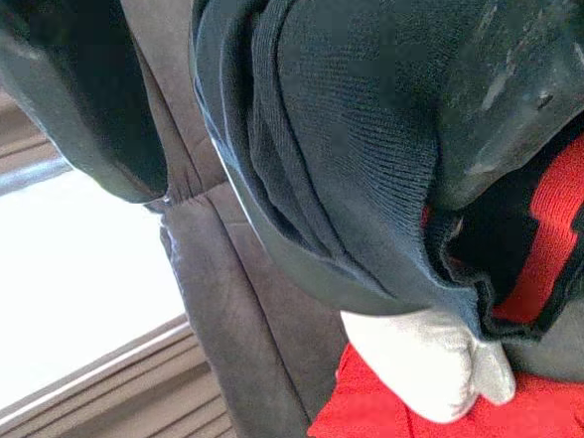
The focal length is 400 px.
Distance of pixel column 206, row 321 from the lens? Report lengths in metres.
around 0.938 metres
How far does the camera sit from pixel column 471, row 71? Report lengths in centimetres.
around 6.9 centimetres
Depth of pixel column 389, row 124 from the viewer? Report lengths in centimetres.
around 8.5 centimetres
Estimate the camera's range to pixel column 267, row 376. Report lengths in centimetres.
around 92.0 centimetres
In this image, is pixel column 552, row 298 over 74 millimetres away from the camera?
yes
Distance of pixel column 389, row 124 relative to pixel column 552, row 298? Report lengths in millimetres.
around 71 millimetres
